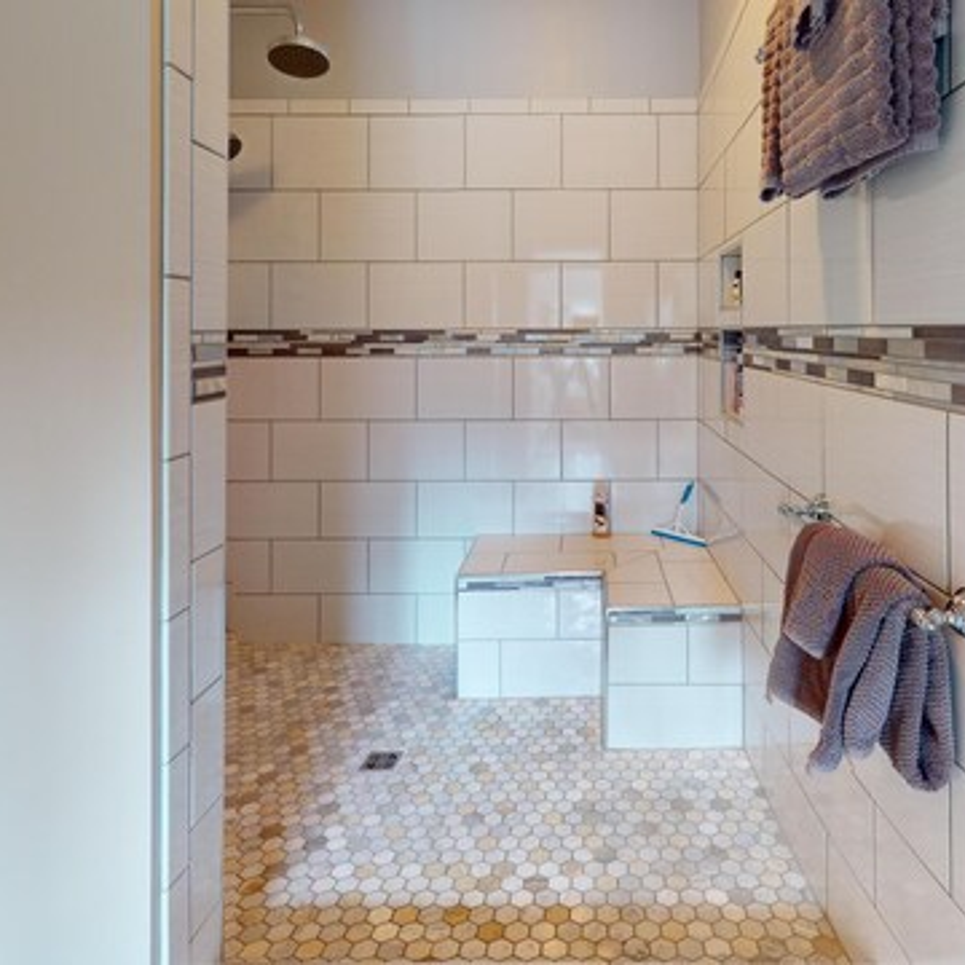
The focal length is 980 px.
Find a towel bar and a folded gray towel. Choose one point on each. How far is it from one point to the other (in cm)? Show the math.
Towel bar: at (928, 617), depth ≈ 157.3 cm
Folded gray towel: at (877, 684), depth ≈ 159.8 cm
Gap across the image ≈ 13.5 cm
Depth gap = 159.8 − 157.3 = 2.5 cm
Straight-line distance = √(gap across the image² + depth gap²) = √(13.5² + 2.5²) = 13.7 cm
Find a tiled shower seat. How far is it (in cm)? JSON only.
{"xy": [604, 633], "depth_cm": 296.3}
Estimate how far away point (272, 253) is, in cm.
361.6
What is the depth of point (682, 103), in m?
3.590
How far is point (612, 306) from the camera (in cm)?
366.7
